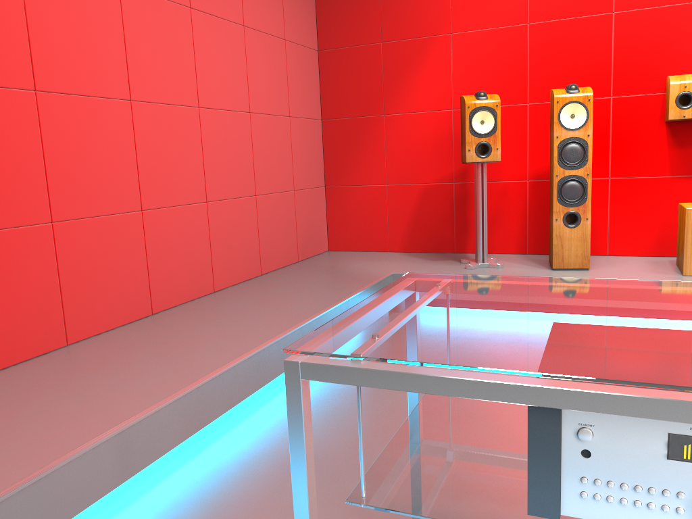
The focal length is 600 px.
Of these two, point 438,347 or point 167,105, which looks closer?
point 438,347

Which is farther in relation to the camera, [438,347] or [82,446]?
[82,446]

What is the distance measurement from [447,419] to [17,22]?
6.97 feet

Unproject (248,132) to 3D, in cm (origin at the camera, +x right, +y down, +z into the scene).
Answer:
(-59, -76, 360)

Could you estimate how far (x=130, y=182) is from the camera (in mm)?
2720

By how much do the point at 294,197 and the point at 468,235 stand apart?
49.3 inches

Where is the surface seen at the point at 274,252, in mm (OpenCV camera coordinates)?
(-466, -46, 3921)

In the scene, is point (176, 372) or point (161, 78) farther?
point (161, 78)

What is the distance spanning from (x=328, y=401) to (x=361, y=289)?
937mm

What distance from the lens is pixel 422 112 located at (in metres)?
4.21

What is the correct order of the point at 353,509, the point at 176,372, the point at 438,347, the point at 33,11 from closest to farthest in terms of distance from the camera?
1. the point at 438,347
2. the point at 353,509
3. the point at 176,372
4. the point at 33,11

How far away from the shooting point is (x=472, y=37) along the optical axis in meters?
3.99

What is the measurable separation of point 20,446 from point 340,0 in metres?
3.71

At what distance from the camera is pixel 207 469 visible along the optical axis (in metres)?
1.88

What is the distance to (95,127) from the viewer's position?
2.53 metres

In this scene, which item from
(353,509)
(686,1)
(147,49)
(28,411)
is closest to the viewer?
(353,509)

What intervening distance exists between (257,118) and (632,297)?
120 inches

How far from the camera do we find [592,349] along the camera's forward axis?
2.42ft

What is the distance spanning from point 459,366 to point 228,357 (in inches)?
63.0

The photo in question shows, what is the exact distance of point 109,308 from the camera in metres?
2.62

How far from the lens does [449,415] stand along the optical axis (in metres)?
1.06

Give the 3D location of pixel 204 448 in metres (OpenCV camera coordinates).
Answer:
(-0.48, 0.64, 2.02)

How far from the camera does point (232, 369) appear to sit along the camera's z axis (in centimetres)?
209
